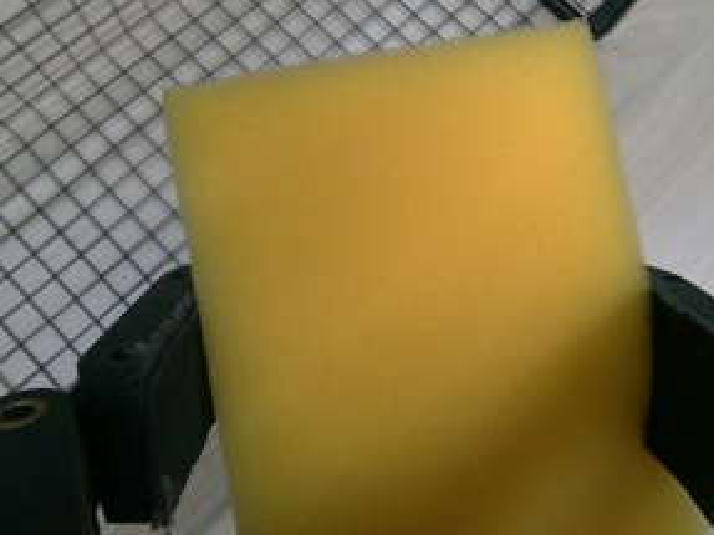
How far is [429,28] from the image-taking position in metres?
0.249

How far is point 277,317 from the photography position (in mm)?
78

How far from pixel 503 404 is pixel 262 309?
0.123 ft

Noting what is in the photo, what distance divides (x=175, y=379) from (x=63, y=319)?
0.553ft

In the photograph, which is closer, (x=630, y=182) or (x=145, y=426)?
(x=145, y=426)

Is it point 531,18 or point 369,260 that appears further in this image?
point 531,18

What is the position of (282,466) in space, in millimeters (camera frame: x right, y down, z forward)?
(-10, 28, 77)

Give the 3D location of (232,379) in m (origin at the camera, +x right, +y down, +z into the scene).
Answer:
(-0.018, 0.016, 0.078)

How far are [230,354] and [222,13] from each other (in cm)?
21.3

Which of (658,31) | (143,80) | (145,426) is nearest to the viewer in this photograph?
(145,426)

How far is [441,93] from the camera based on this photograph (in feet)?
0.262

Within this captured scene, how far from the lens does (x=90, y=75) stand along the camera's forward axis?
0.233 meters

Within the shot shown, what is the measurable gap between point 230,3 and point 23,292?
0.503 feet

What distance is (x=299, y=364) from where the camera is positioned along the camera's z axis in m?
0.077

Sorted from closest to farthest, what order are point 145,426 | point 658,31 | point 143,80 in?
1. point 145,426
2. point 143,80
3. point 658,31

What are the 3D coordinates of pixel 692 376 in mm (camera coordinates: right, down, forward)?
(47, 15, 75)

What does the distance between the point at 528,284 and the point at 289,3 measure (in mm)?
216

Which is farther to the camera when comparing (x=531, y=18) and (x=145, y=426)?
(x=531, y=18)

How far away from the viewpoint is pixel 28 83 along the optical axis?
23.1cm

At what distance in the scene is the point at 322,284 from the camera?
0.256ft

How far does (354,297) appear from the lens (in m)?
0.078

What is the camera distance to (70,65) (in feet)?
0.765
